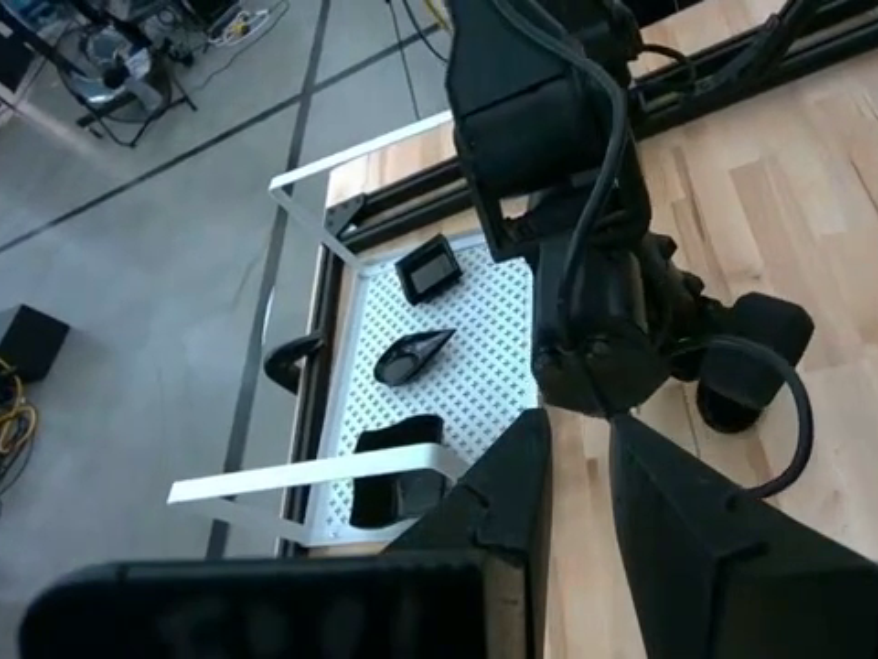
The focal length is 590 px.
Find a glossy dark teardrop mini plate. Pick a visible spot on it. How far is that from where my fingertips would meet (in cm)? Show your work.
Where the fingertips would meet: pixel (584, 438), depth ≈ 11.0 cm
Glossy dark teardrop mini plate: pixel (417, 346), depth ≈ 56.8 cm
Forward = object depth - fingertip depth = 56.8 - 11.0 = 45.8 cm
Right of the fingertips ≈ -11.7 cm
Down from the fingertips ≈ -0.7 cm
Straight-line distance = sqrt(forward^2 + right^2 + down^2) = sqrt(45.8^2 + (-11.7)^2 + (-0.7)^2) = 47.3 cm
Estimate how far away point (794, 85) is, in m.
0.564
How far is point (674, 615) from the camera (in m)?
0.072
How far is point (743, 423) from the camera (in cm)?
42.6
